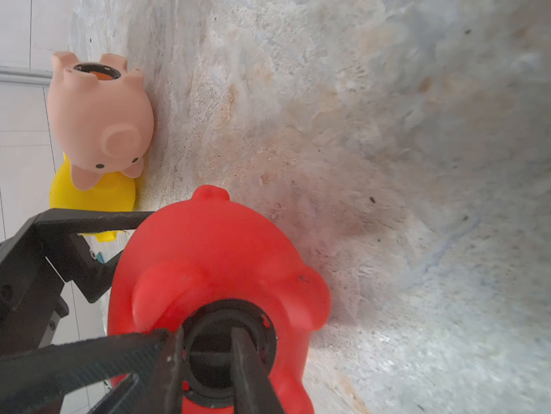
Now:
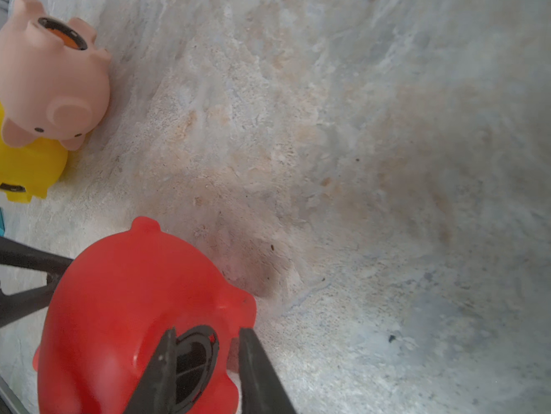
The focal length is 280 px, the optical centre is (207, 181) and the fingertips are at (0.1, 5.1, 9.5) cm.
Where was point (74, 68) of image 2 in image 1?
[112, 96]
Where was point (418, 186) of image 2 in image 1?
out of view
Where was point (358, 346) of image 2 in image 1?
out of view
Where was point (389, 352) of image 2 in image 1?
out of view
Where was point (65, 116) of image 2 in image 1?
[117, 144]
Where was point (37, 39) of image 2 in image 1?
[73, 81]
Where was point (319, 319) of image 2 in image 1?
[477, 275]
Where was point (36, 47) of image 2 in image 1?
[74, 89]
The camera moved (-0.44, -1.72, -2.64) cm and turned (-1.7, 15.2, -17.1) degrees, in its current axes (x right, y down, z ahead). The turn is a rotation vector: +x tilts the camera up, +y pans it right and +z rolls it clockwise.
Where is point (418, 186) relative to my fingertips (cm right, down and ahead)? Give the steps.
In image 1: out of view, so can't triangulate
Depth ~ 13.1 cm
Right of the camera = (x - centre x) * depth / focal length = (418 - 207) * 13.1 / 280 = 9.9 cm
Down from the camera = (y - centre y) * depth / focal length = (186 - 181) * 13.1 / 280 = 0.2 cm
Offset = (right, down, depth) - fingertips = (9.9, 0.2, 13.1) - (0.1, 5.1, 9.5) = (9.8, -4.9, 3.6) cm
If I closed now, would that point be between the fingertips? no
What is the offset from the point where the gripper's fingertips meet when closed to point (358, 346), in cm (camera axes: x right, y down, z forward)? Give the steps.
In image 1: out of view, so can't triangulate
Depth ~ 14.1 cm
Right of the camera ~ 7.6 cm
Down from the camera ~ 7.7 cm
Offset = (right, down, depth) - fingertips = (7.6, 7.7, 14.1) - (0.1, 5.1, 9.5) = (7.5, 2.6, 4.6) cm
If I closed now, would that point be between the fingertips? no
